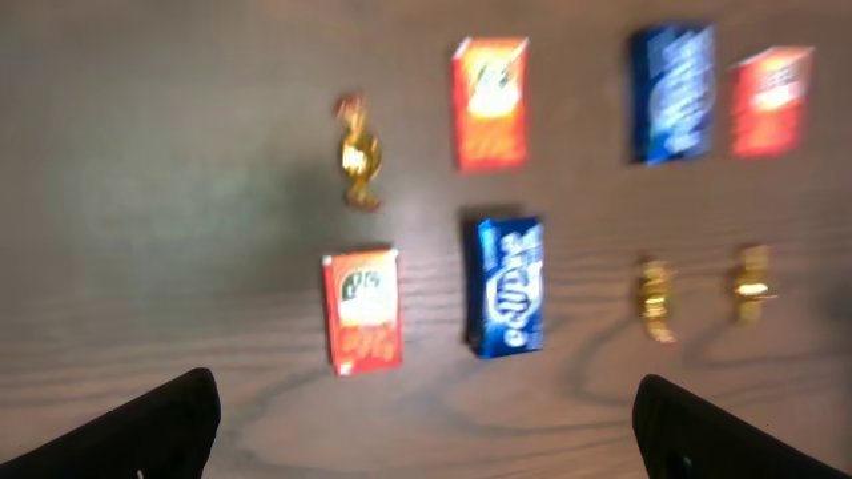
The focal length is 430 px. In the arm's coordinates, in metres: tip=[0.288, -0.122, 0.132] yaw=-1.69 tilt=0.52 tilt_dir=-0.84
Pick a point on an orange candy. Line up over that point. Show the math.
Orange candy: at (362, 309)
Spot straight below the gripper: (342, 290)
Offset right in the picture ≈ 0.011 m
Offset up in the picture ≈ -0.011 m
Picture right, in the arm's axes = (cos(yaw), sin(yaw)) = (cos(-1.69), sin(-1.69)) = (-0.119, -0.993)
Picture up, in the arm's axes = (-sin(yaw), cos(yaw)) = (0.993, -0.119)
Move = offset right × picture right + offset up × picture up = 0.011 × (-0.119, -0.993) + (-0.011) × (0.993, -0.119) = (-0.012, -0.010) m
Goal = tip + move = (0.288, -0.122) + (-0.012, -0.010) = (0.276, -0.132) m
Length of the move = √((-0.012)² + (-0.010)²) = 0.016 m
Lined up to begin with (within 0.02 m)? 0.016 < 0.02, so yes
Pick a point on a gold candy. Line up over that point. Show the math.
Gold candy: at (357, 153)
Spot straight below the gripper: (342, 290)
Offset right in the picture ≈ 0.010 m
Offset up in the picture ≈ 0.071 m
Picture right, in the arm's axes = (cos(yaw), sin(yaw)) = (cos(-1.69), sin(-1.69)) = (-0.119, -0.993)
Picture up, in the arm's axes = (-sin(yaw), cos(yaw)) = (0.993, -0.119)
Move = offset right × picture right + offset up × picture up = 0.010 × (-0.119, -0.993) + 0.071 × (0.993, -0.119) = (0.069, -0.018) m
Goal = tip + move = (0.288, -0.122) + (0.069, -0.018) = (0.357, -0.140) m
Length of the move = √(0.069² + (-0.018)²) = 0.071 m
Lined up to begin with (within 0.02 m)? 0.071 ≥ 0.02, so no
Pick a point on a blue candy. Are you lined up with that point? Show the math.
Blue candy: at (506, 282)
Spot straight below the gripper: (342, 290)
Offset right in the picture ≈ 0.084 m
Offset up in the picture ≈ 0.003 m
Picture right, in the arm's axes = (cos(yaw), sin(yaw)) = (cos(-1.69), sin(-1.69)) = (-0.119, -0.993)
Picture up, in the arm's axes = (-sin(yaw), cos(yaw)) = (0.993, -0.119)
Move = offset right × picture right + offset up × picture up = 0.084 × (-0.119, -0.993) + 0.003 × (0.993, -0.119) = (-0.007, -0.084) m
Goal = tip + move = (0.288, -0.122) + (-0.007, -0.084) = (0.281, -0.206) m
Length of the move = √((-0.007)² + (-0.084)²) = 0.084 m
Lined up (within 0.02 m)? 0.084 ≥ 0.02, so no
